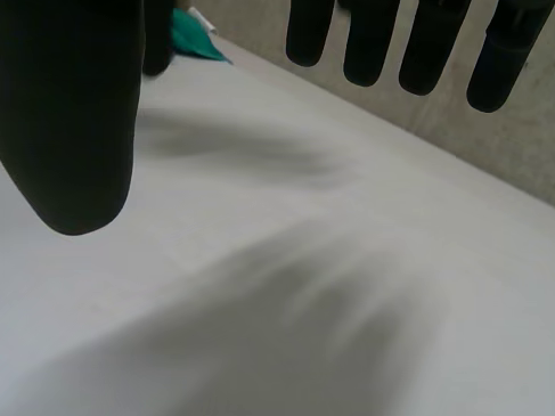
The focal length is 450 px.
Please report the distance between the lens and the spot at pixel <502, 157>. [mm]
615 mm.
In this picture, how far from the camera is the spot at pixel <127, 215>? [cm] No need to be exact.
23 cm.
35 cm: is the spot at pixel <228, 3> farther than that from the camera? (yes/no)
Yes.
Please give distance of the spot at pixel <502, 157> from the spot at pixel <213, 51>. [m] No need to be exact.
0.43 m.
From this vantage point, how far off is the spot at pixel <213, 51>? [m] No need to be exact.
0.60 m.
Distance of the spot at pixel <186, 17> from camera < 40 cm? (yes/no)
No.
